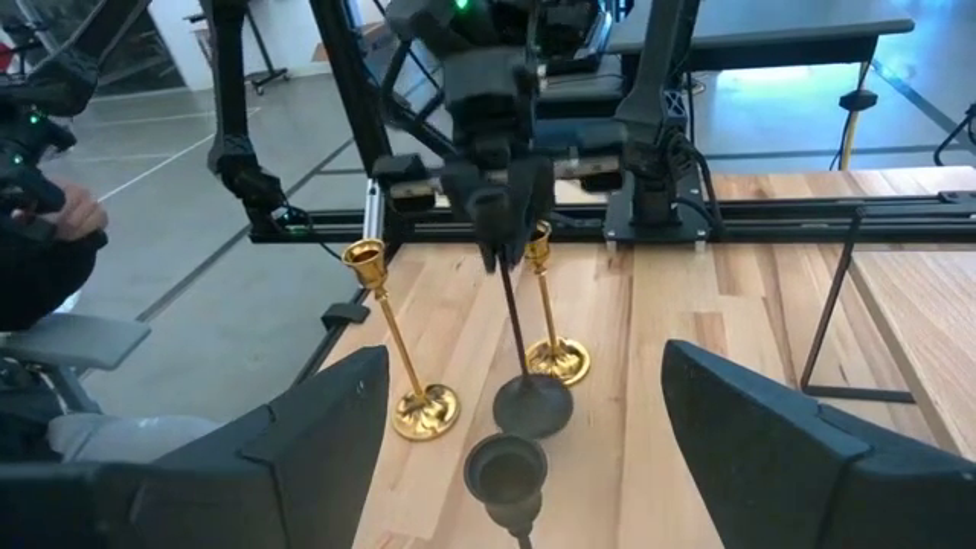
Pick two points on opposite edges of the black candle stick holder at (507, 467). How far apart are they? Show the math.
True size ≈ 3.6 cm
Edges: (495, 523), (513, 434)
Size in the image = sqrt((513 - 495)^2 + (523 - 434)^2) = 91 px
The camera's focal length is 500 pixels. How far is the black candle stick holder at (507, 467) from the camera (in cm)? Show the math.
Depth = focal length * true size / size in the image = 500 * 3.6 / 91 = 19.8 cm
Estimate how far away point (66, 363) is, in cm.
80.0
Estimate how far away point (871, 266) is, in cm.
32.7
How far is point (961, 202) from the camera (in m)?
0.57
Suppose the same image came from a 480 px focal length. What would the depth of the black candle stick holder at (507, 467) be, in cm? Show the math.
Depth = focal length * true size / size in the image = 480 * 3.6 / 91 = 19.0 cm
